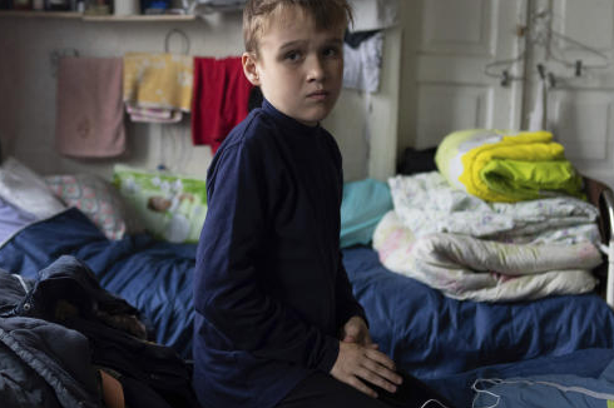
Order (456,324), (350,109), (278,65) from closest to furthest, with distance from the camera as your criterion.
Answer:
(278,65), (456,324), (350,109)

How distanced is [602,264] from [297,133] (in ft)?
4.86

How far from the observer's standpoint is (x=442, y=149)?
9.18 feet

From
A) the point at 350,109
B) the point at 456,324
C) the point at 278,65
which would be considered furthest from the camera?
the point at 350,109

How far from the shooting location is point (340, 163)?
149cm

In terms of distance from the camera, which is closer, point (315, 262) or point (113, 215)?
point (315, 262)

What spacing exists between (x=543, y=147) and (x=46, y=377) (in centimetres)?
194

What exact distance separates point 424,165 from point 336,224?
1.70m

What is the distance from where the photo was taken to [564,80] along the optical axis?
331 cm

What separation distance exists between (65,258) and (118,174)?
1.43 meters

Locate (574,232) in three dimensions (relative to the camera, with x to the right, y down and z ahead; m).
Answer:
(0.88, 0.09, 2.35)

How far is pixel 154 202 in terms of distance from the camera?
2.81m

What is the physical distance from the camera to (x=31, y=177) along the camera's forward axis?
2528 millimetres

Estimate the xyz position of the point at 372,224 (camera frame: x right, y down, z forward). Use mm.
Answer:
(255, 77, 2747)

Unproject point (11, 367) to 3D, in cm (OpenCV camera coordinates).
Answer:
(-47, 26, 109)

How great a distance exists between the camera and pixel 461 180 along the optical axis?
2529mm

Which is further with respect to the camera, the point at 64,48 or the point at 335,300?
the point at 64,48

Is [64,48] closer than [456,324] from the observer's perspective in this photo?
No

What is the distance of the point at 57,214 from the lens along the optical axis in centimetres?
239

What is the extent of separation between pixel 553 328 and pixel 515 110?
4.76 feet

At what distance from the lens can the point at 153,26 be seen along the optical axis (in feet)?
9.83

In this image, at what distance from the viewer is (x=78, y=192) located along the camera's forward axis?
2.56 metres

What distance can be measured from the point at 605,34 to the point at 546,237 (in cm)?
144
